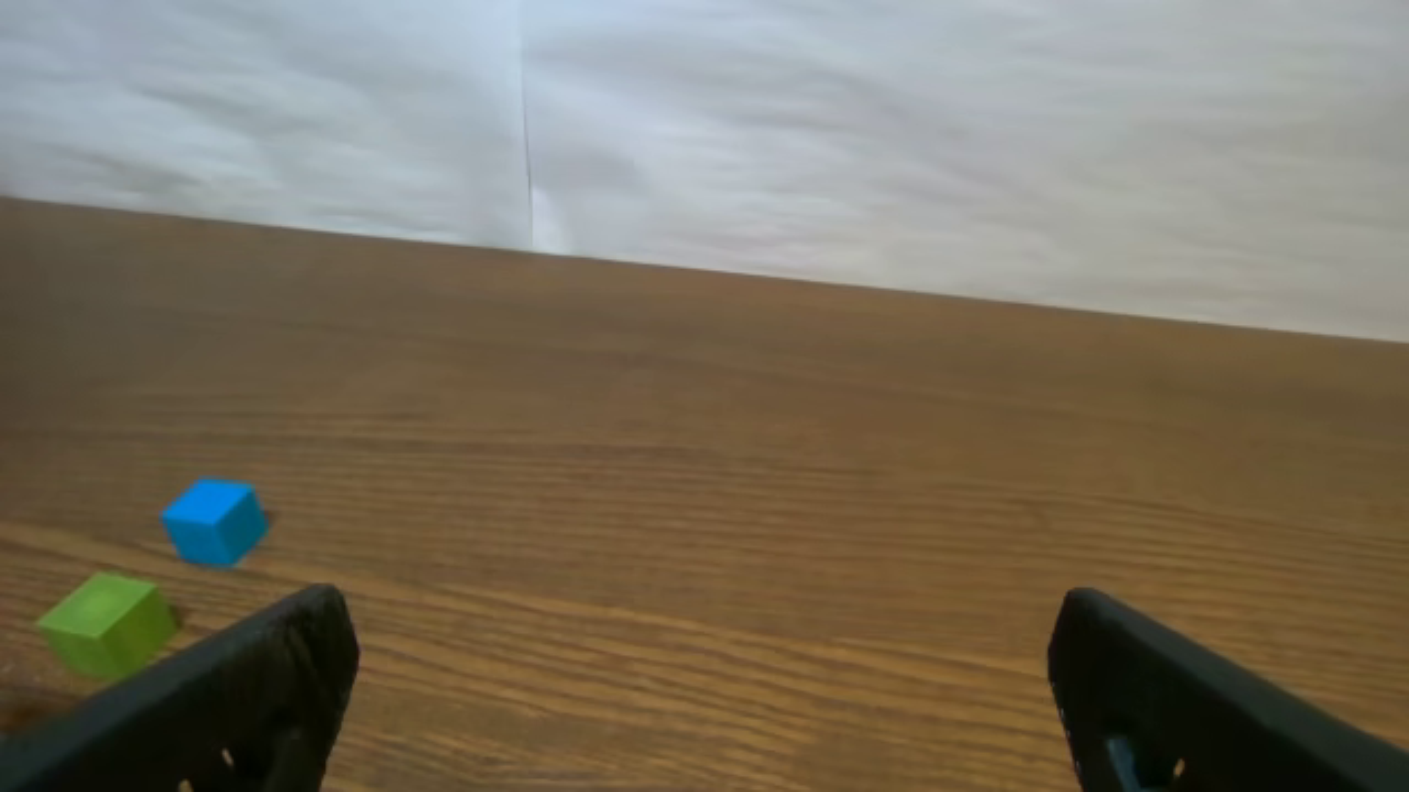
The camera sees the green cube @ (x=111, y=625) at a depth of 259 mm.
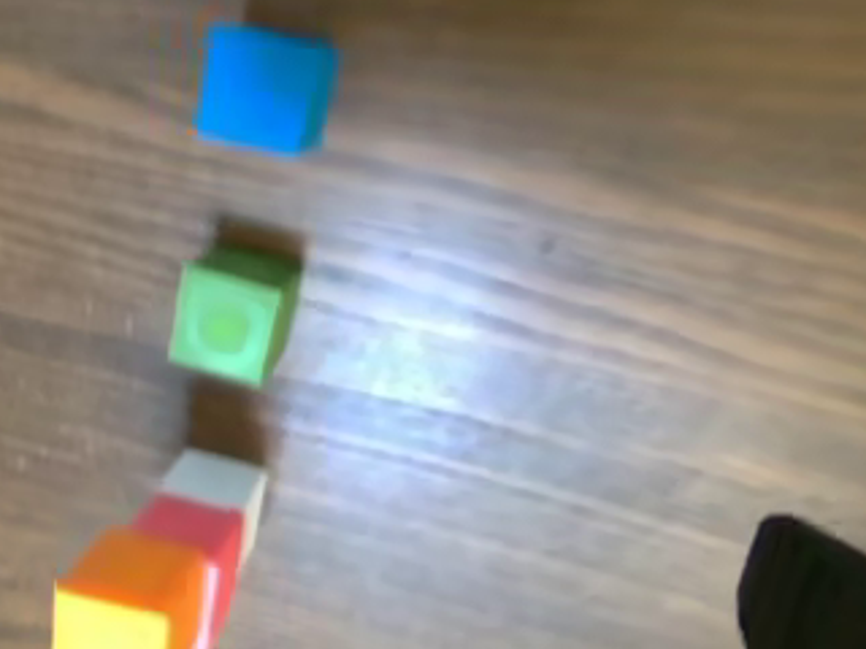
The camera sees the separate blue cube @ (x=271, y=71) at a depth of 210 mm.
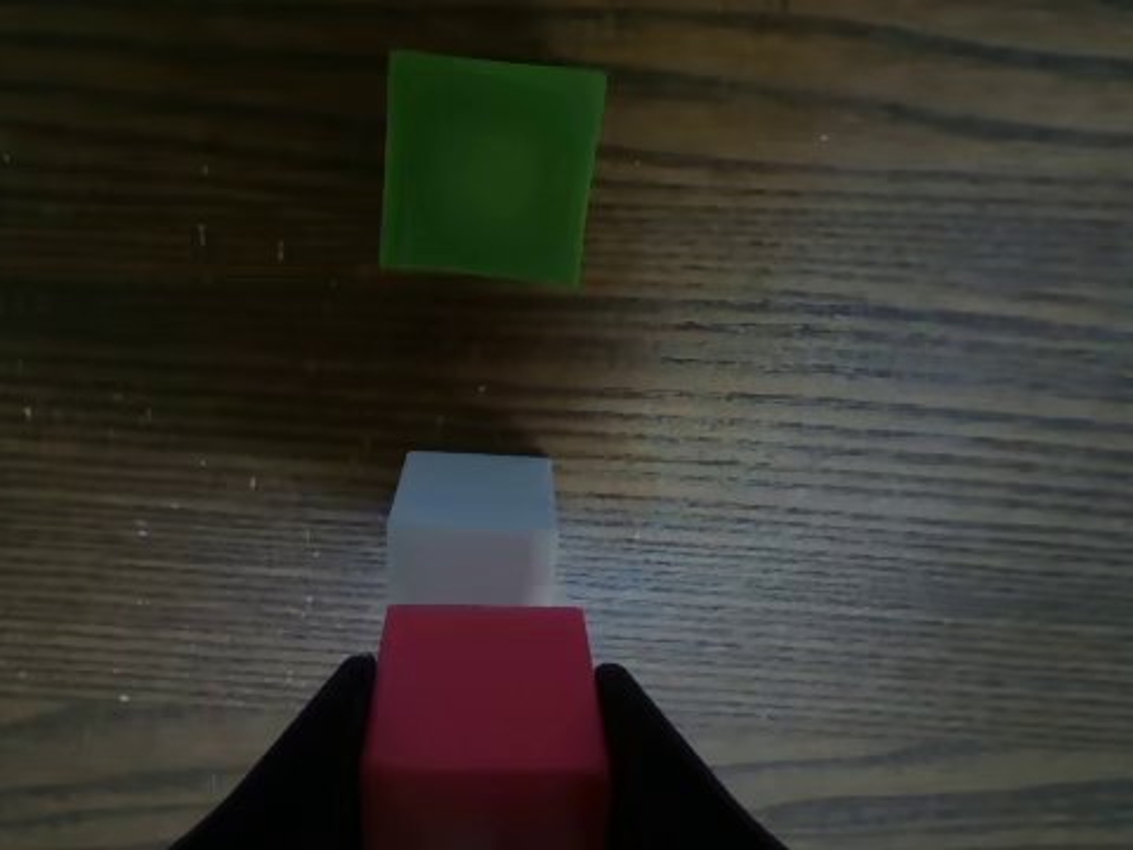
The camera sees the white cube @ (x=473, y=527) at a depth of 116 mm.
